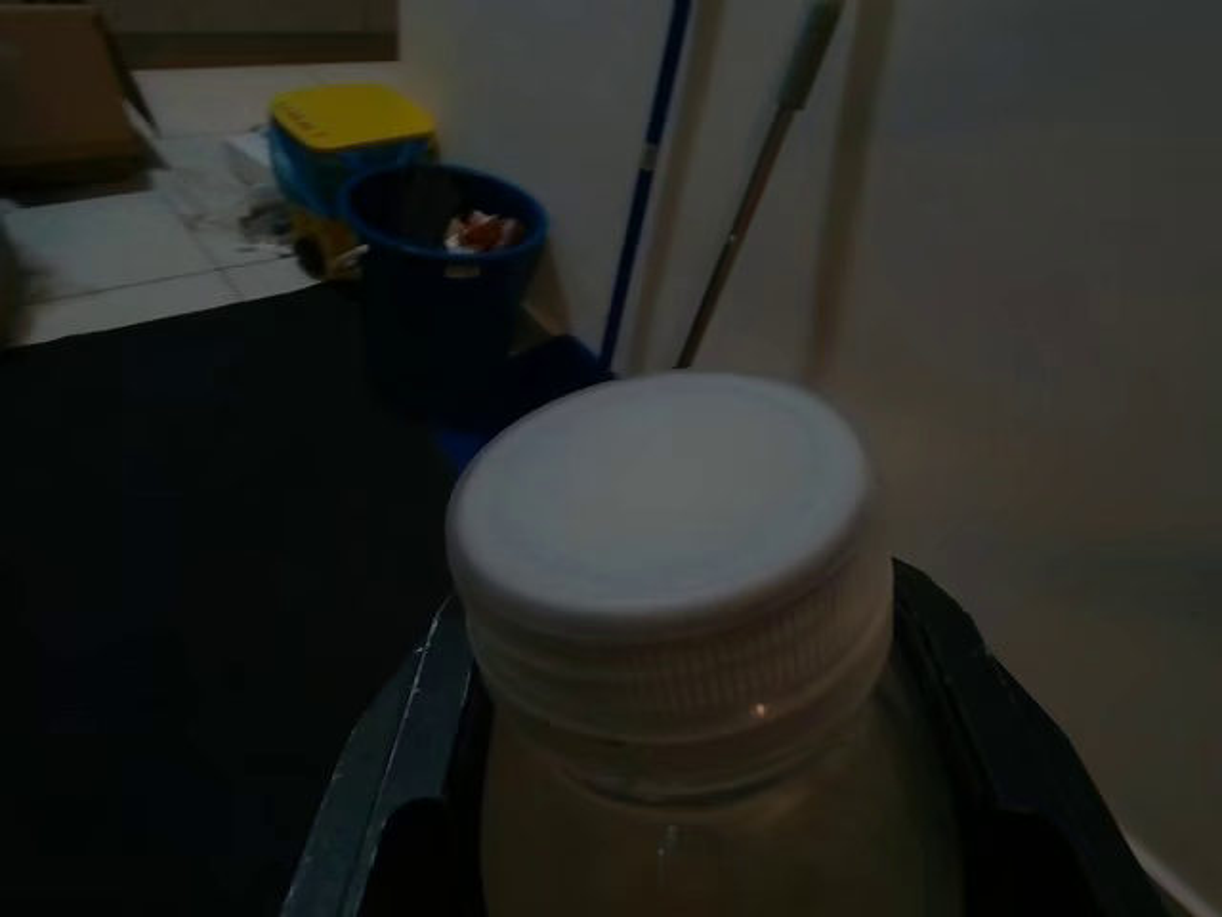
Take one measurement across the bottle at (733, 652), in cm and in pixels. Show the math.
Physical size ≈ 3.6 cm
Endpoints: (485, 678), (891, 636)
Size in pixels = √((891 − 485)² + (678 − 636)²) = 408 px
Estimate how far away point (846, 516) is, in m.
0.064
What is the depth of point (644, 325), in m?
1.038
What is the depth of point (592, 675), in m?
0.060
